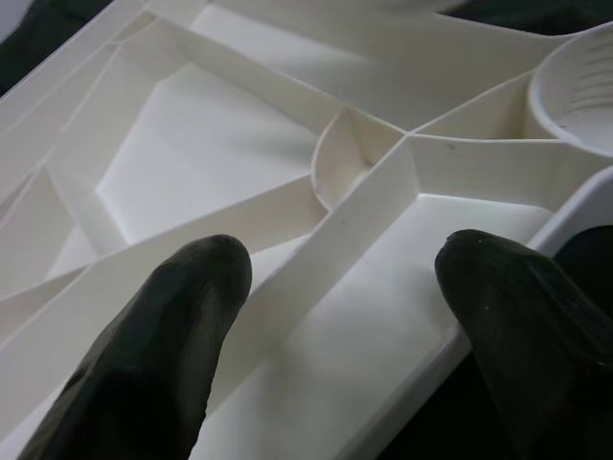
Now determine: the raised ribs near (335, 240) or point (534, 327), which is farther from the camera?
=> raised ribs near (335, 240)
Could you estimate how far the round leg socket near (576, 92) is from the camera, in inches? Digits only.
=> 5.0
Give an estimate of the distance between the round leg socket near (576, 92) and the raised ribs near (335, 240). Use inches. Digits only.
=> 3.6
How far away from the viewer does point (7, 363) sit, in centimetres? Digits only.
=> 14.4
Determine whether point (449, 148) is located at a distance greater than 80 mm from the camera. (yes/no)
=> Yes.
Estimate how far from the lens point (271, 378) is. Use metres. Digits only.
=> 0.127
